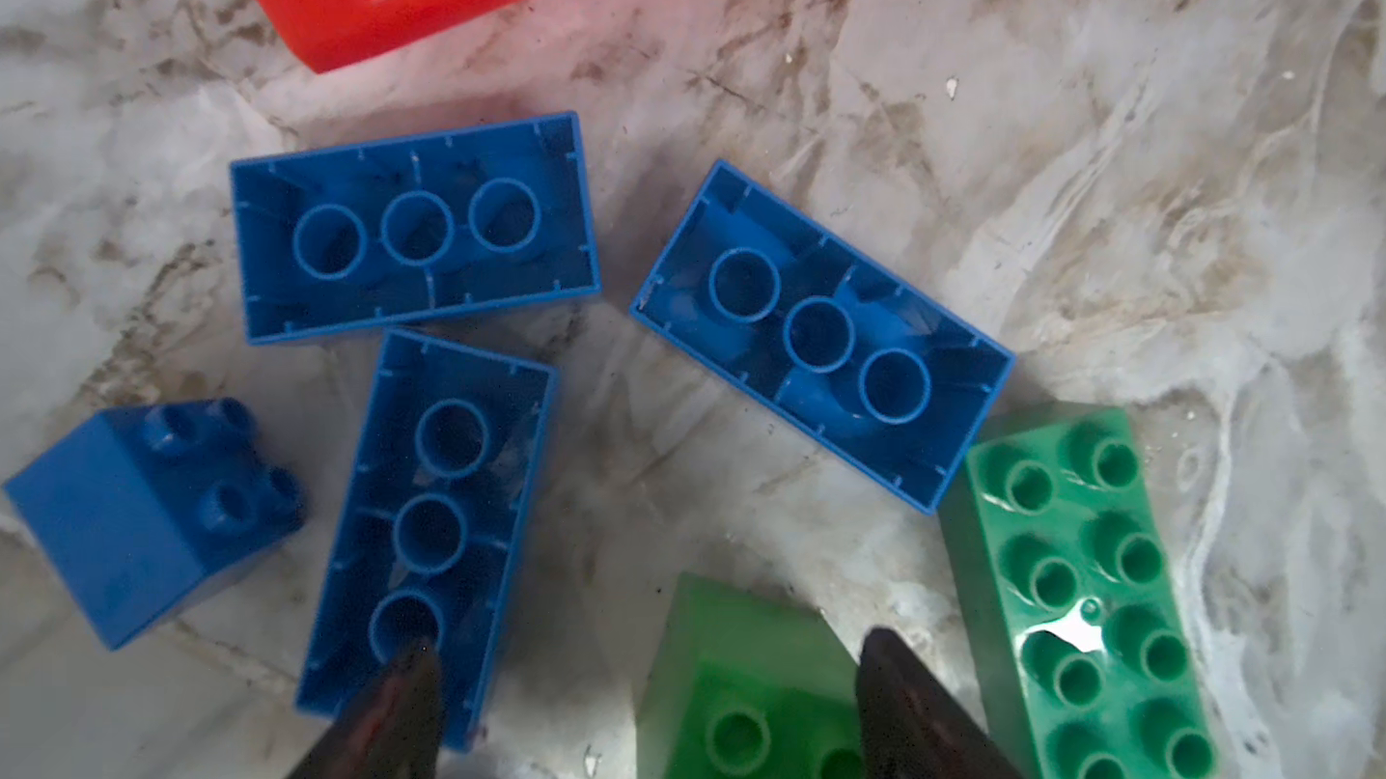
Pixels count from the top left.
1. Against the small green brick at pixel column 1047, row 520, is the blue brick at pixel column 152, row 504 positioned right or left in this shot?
left
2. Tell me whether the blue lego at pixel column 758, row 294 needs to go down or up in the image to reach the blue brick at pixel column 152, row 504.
down
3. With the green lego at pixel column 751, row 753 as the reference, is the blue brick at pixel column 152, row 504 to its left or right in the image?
left
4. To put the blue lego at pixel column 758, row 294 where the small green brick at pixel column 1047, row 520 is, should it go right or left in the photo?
right
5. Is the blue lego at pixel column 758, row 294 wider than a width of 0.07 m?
Nope.
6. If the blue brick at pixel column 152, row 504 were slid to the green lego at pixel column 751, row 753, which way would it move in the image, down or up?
down
